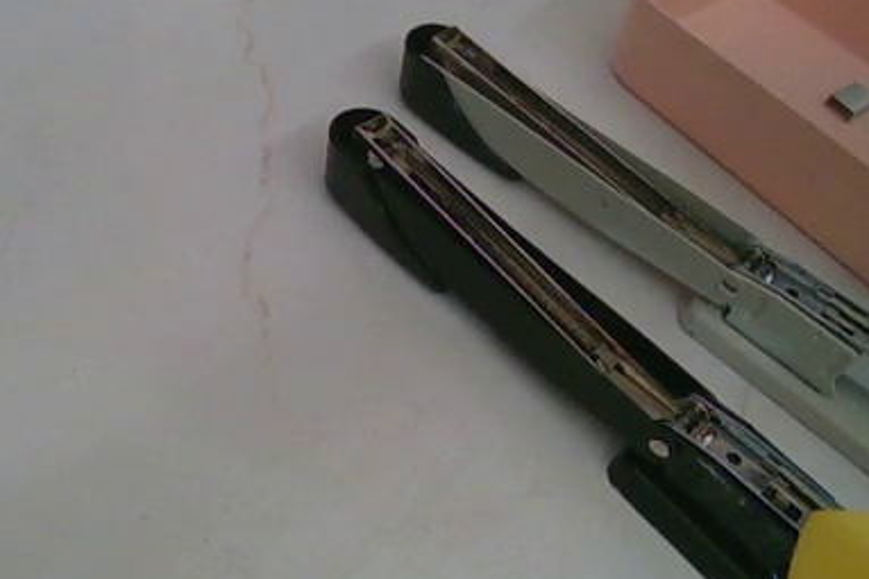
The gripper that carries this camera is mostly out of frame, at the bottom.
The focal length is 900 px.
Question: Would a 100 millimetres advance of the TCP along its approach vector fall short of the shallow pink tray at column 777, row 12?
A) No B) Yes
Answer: B

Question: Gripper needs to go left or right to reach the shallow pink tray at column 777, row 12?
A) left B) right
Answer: B

